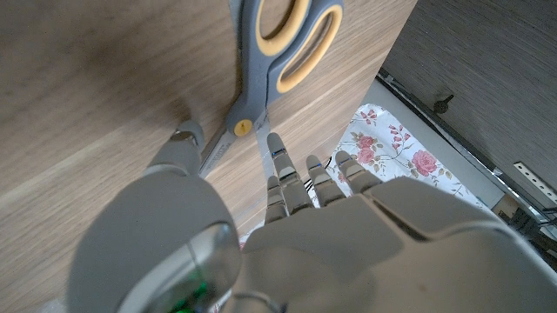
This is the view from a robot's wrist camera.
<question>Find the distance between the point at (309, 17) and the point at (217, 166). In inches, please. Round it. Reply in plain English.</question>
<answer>Around 6in.</answer>
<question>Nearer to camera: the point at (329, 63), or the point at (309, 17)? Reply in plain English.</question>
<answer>The nearer one is the point at (309, 17).</answer>
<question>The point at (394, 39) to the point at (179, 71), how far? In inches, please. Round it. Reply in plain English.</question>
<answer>11in or so.</answer>
